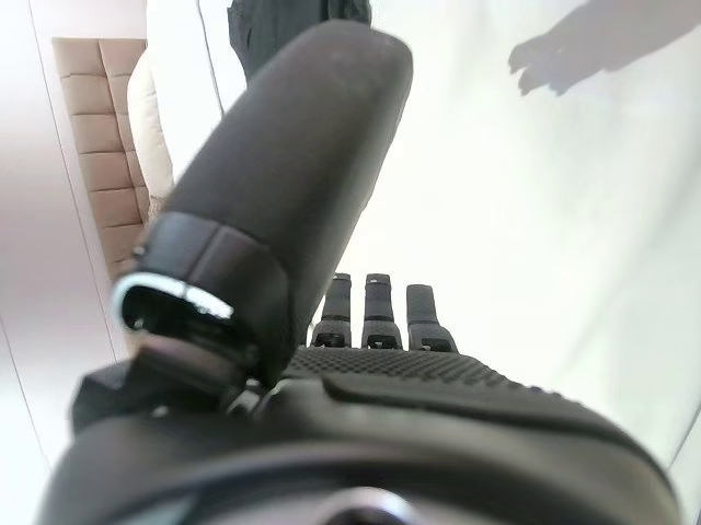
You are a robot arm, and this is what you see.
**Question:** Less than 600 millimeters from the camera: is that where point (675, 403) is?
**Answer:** yes

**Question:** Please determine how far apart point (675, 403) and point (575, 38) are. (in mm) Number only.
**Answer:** 362

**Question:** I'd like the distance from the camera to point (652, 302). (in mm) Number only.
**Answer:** 303

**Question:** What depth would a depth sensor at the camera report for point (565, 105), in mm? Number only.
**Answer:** 286

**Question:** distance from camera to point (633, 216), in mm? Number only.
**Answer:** 288

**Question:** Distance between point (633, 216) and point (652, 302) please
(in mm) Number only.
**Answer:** 85

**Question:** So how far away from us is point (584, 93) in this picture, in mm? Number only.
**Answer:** 280

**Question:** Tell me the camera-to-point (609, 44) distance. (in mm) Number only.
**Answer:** 266

